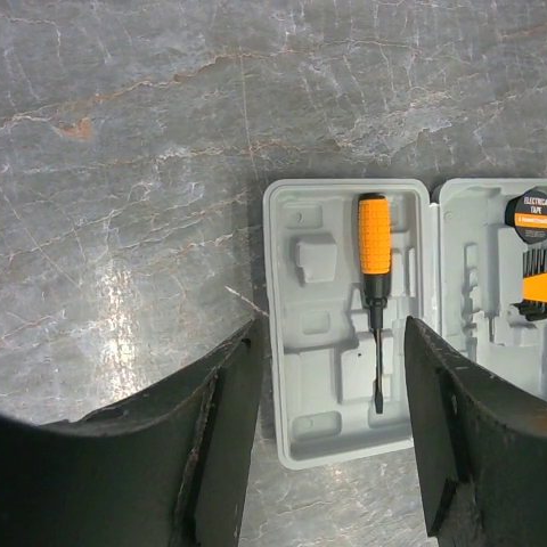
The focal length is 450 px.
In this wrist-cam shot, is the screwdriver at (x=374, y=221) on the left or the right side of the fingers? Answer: It's right for the screwdriver at (x=374, y=221).
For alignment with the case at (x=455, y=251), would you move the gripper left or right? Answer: It's right for the case at (x=455, y=251).
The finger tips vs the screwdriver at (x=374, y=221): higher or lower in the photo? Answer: In the photo, the finger tips appear lower than the screwdriver at (x=374, y=221).
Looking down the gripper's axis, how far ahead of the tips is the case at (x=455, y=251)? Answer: Looks like 16.4 centimetres.
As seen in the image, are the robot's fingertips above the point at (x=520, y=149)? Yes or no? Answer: No.
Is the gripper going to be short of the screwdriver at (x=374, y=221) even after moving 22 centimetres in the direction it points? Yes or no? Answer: no
